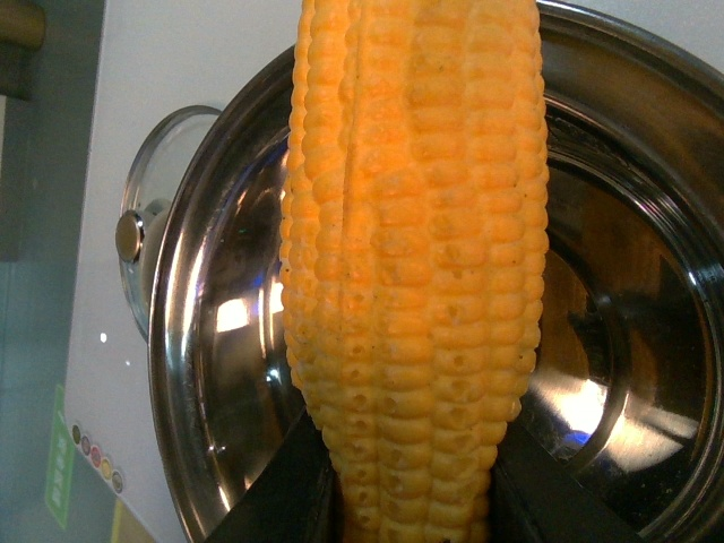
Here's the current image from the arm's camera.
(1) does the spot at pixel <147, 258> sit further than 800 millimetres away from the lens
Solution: no
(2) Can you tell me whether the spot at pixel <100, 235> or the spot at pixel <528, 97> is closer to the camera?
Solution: spot at pixel <528, 97>
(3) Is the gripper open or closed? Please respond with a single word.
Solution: Closed
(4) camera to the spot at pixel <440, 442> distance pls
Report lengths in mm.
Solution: 66
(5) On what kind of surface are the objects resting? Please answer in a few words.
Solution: A white tabletop
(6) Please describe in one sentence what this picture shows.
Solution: A yellow ear of corn is held by a dark gripper above a shiny metal bowl-shaped vessel, with a clear lid bearing a metallic knob lying beside it.
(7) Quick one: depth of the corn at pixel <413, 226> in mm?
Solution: 63
